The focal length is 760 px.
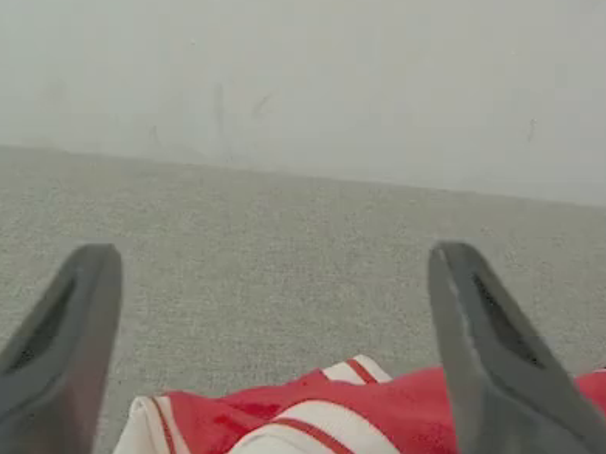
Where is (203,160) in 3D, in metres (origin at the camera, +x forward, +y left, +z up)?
(0.685, 0.089, 0.059)

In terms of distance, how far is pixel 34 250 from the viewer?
15.61 inches

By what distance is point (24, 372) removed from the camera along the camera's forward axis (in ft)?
0.27

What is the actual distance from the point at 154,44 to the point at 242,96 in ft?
0.28

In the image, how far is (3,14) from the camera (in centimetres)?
62.1

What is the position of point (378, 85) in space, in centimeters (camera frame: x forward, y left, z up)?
(63.7, -6.3, 11.8)

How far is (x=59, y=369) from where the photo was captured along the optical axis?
0.08m

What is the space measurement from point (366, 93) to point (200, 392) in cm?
38.9

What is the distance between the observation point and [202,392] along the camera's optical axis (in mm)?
307

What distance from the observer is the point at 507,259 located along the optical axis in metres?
0.42

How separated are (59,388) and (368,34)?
1.856 feet

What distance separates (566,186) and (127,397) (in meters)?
0.49

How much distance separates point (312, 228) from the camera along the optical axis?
0.44 m

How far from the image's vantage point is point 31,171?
1.572ft

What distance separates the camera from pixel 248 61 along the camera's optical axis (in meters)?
0.63

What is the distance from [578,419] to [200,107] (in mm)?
605

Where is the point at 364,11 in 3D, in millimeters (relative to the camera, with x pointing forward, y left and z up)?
(603, -49, 172)

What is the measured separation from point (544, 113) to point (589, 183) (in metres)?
0.08
